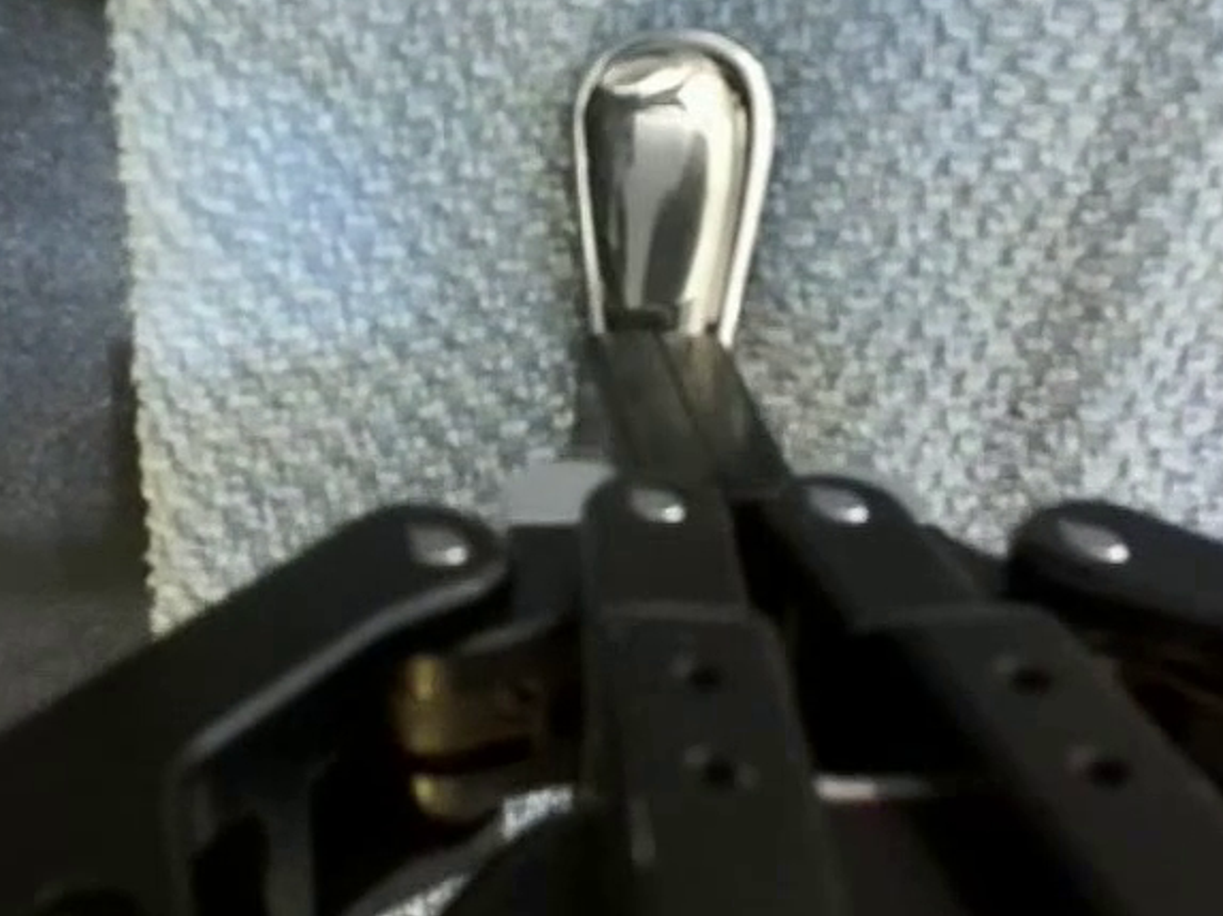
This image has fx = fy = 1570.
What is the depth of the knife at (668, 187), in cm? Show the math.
Real span ≈ 2.1 cm
Edges: (576, 181), (761, 194)
Apparent span = √((761 − 576)² + (194 − 181)²) = 185 px
Depth = focal length × real span / apparent span = 1570 × 2.1 / 185 = 17.8 cm
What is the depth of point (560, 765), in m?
0.13
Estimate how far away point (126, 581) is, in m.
0.19
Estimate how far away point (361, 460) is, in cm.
18.1
